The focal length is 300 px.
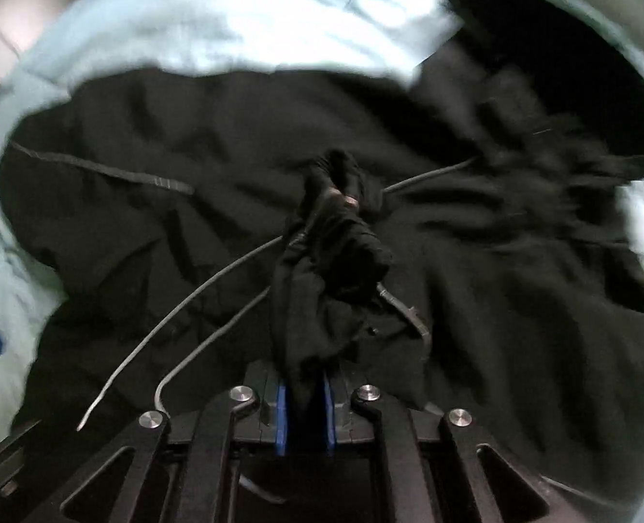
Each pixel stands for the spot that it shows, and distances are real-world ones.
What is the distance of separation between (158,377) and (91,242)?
10.2cm

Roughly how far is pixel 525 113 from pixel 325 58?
178mm

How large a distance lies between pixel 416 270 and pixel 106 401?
21.0 cm

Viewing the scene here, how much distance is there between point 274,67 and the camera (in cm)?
22.8

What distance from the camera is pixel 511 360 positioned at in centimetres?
14.1

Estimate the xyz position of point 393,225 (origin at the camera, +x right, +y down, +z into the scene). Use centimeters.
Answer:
(4.0, -2.0, 16.2)

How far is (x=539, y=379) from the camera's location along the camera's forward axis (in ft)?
0.444

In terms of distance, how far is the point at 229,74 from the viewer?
19.3 cm

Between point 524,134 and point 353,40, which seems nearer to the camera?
point 524,134

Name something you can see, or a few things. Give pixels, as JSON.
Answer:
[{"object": "bunched black sleeve cuff", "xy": [330, 247]}]

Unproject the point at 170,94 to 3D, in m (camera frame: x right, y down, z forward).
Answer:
(-0.122, -0.138, 0.192)

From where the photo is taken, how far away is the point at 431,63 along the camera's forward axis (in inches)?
6.75

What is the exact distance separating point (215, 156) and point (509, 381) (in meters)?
0.230

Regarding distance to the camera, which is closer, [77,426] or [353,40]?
[77,426]

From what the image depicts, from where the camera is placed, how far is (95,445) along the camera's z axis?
0.132 m

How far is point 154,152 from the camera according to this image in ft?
0.583

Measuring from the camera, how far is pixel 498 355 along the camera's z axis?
0.143 metres

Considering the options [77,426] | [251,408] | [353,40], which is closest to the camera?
[251,408]
